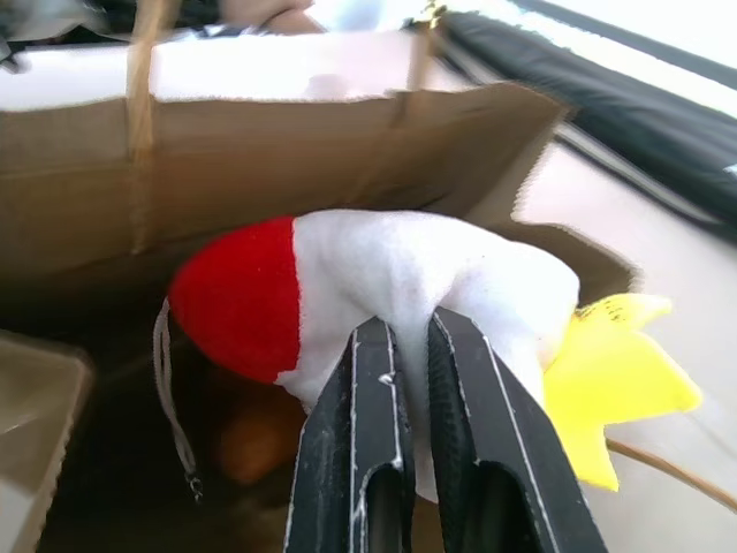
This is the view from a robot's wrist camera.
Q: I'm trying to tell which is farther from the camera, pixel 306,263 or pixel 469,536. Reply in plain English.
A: Farther: pixel 306,263
